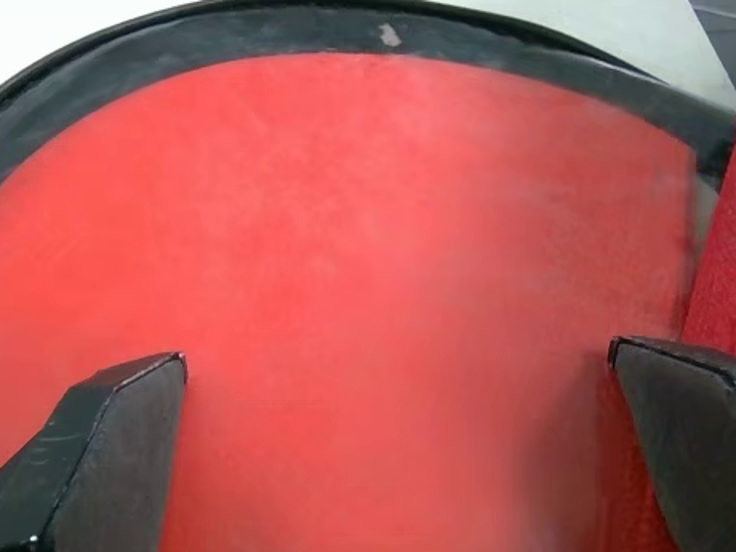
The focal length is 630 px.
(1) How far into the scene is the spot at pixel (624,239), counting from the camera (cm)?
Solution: 12.8 cm.
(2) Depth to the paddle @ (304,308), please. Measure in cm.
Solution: 11.7 cm.
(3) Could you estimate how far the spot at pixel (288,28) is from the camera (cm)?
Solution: 16.5 cm.
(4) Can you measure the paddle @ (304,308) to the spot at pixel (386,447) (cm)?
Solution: 3.0 cm.
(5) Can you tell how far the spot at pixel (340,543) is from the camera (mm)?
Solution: 94 mm.
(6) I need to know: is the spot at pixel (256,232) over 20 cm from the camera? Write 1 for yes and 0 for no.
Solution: 0
